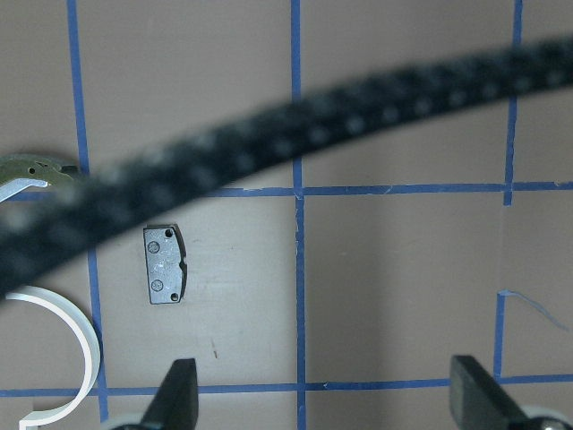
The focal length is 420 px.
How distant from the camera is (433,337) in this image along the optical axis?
50.3 centimetres

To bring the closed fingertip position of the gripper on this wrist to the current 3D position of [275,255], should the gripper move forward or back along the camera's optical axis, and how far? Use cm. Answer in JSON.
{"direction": "forward", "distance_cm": 32.4}

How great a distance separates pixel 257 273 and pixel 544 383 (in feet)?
1.258

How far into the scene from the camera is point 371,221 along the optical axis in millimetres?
482

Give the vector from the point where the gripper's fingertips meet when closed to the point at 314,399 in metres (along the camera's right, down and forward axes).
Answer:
(0.019, 0.167, 0.351)

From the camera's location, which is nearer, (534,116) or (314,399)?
(534,116)

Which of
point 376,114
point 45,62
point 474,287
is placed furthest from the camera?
point 474,287

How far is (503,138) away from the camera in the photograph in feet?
1.551

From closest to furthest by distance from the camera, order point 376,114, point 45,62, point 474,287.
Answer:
point 376,114 < point 45,62 < point 474,287

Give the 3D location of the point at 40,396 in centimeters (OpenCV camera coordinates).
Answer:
(-30.1, 21.8, 50.1)

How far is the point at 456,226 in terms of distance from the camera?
0.485 meters

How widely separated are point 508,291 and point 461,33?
0.303 meters

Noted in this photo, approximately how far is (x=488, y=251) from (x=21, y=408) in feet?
1.951

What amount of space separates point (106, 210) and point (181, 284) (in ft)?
1.275

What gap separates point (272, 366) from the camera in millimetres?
504

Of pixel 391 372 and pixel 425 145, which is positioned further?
pixel 391 372

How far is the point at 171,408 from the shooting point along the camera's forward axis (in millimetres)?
115

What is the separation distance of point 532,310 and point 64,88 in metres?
0.598

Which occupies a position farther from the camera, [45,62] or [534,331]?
[534,331]

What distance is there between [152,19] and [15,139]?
0.202 metres

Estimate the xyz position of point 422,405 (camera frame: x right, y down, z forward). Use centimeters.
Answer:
(16.5, 23.4, 51.5)

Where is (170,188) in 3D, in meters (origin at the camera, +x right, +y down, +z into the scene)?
(-0.032, -0.008, 0.112)

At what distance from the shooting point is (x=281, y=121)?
20.2 centimetres

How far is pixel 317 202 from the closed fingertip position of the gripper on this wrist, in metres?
0.326

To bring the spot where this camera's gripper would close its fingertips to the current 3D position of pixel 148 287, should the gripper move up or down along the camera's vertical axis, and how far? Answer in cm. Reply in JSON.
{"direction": "down", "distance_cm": 2.5}

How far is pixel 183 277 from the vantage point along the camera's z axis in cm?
47.8

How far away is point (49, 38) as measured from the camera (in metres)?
0.446
